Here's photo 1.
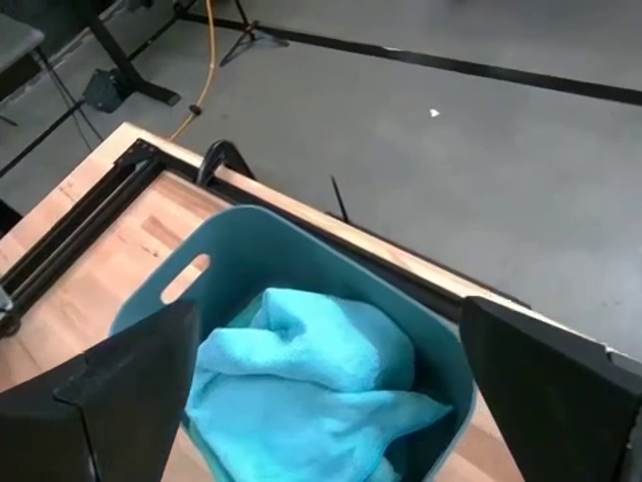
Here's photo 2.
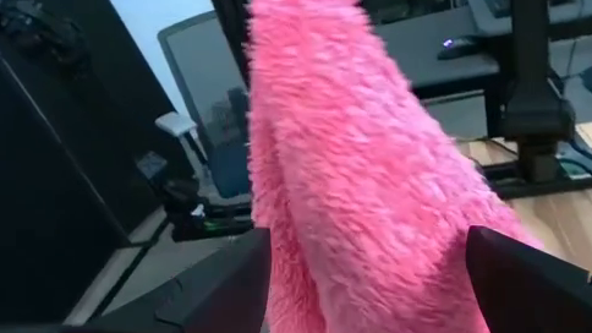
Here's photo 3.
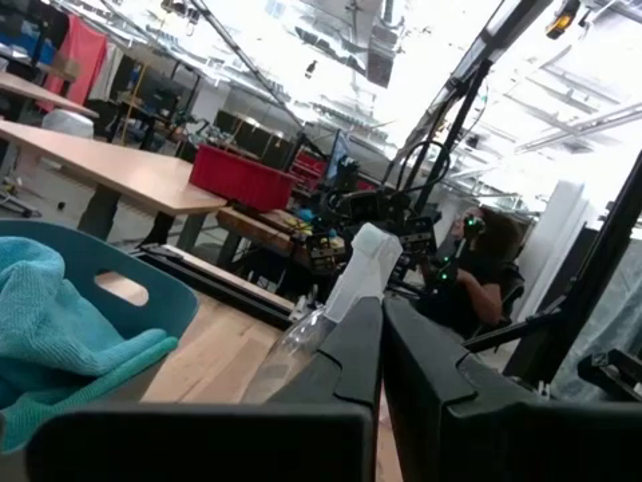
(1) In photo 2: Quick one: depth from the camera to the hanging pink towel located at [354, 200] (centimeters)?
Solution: 10.5 cm
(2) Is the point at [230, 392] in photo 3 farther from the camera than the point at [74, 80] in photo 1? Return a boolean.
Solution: False
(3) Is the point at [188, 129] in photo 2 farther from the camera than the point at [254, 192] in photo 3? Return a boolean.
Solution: False
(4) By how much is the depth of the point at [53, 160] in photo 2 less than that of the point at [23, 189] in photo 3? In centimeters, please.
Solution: 133.7 cm
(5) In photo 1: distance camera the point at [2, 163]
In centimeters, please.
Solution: 244.2 cm
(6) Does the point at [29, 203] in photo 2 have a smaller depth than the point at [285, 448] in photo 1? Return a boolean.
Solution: False
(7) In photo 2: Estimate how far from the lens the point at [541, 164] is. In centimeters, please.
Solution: 53.2 cm
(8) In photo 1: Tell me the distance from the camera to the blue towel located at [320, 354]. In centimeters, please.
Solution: 30.6 cm
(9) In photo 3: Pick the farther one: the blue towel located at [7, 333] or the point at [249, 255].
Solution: The point at [249, 255]
